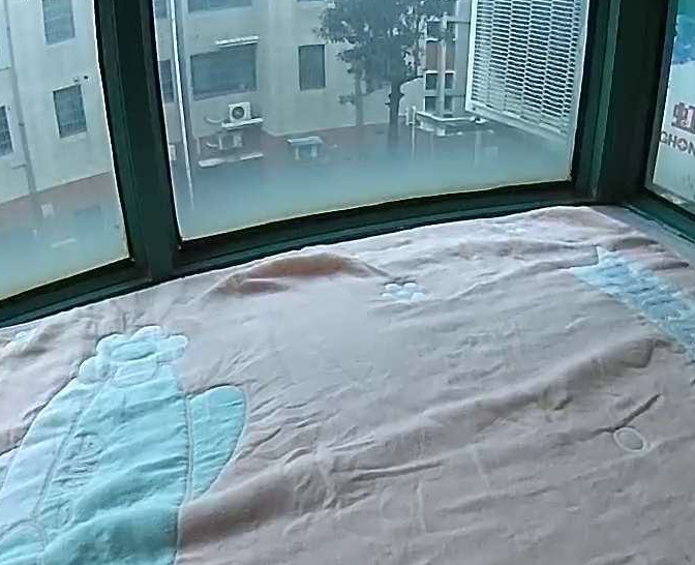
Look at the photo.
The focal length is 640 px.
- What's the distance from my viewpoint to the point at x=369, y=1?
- 68.6 centimeters.
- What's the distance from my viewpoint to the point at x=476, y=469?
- 38.7 centimeters.
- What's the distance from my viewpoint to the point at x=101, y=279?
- 66.8 centimeters.
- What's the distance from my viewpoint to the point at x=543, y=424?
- 42.2 centimeters.
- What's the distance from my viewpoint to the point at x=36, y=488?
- 39.3 centimeters.
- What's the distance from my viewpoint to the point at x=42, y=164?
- 61.8 centimeters.
